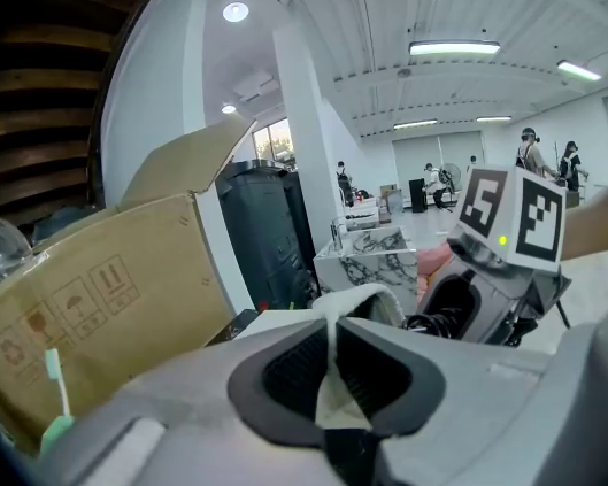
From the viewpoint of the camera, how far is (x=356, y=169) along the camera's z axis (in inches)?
190.11

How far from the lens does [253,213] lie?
0.835 m

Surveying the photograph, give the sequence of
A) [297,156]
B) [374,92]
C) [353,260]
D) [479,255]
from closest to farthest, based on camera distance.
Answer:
[479,255] < [353,260] < [297,156] < [374,92]

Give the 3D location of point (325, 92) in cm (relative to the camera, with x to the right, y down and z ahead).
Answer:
(27.6, -230.9, 210.5)

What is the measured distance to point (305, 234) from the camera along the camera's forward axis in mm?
1385

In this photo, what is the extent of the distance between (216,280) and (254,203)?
1.850 feet

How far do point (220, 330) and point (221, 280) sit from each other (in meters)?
0.292

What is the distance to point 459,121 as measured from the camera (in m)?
2.933

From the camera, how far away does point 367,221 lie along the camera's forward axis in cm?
146.7

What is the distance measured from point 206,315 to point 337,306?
12.23 inches

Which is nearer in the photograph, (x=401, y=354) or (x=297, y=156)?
(x=401, y=354)

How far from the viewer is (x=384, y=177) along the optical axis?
4665 millimetres

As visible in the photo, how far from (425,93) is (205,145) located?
4266 millimetres

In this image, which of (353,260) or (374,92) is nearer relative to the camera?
(353,260)

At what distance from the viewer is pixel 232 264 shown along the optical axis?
0.650 meters

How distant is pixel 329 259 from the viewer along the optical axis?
2.488 ft

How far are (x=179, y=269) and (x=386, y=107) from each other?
4.548m

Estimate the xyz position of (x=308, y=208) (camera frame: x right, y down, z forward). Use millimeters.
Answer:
(32, -255, 1264)

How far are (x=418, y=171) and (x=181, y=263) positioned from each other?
5.664m

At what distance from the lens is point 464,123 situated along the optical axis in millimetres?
2879

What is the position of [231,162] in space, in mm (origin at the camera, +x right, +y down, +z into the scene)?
(-354, -379, 762)

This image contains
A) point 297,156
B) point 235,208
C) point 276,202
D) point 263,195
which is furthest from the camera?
point 297,156

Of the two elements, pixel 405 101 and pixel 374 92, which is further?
pixel 405 101
